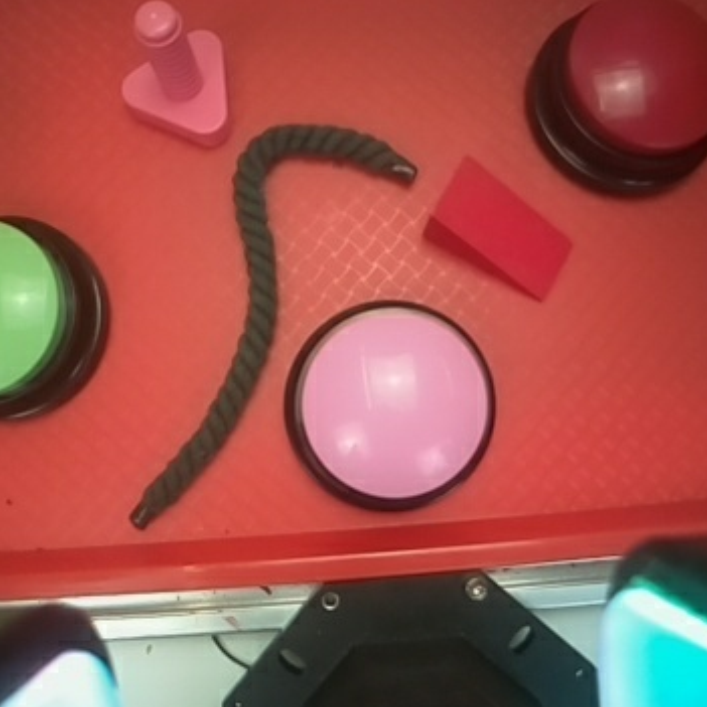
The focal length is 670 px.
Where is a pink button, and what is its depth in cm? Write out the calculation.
Position in the image: (391, 405)
Edges: (330, 320), (449, 487)
Size in pixels = √((449 − 330)² + (487 − 320)²) = 205 px
Physical size ≈ 8.0 cm
Distance from the camera = focal length × physical size ÷ size in pixels = 670 × 8.0 ÷ 205 = 26.1 cm
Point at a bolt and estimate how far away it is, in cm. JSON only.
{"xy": [176, 77], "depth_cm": 27.2}
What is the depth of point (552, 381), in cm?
29.0
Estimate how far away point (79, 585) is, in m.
0.271
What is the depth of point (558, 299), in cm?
29.2
